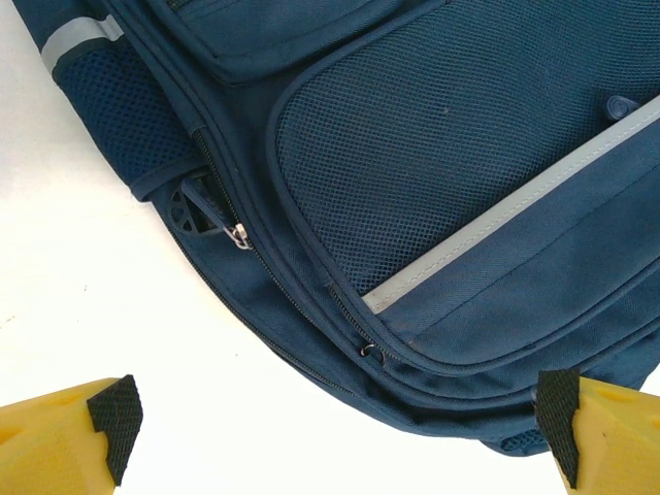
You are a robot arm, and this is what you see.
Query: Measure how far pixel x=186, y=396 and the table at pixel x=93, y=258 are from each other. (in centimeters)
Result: About 9.2 cm.
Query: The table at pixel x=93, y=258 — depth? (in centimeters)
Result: About 21.8 cm.
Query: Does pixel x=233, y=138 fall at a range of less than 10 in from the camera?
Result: Yes.
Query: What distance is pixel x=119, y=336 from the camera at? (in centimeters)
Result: About 22.0 cm.
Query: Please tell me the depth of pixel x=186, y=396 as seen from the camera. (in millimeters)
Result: About 228 mm.
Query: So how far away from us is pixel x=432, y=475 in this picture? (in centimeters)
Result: About 26.7 cm.
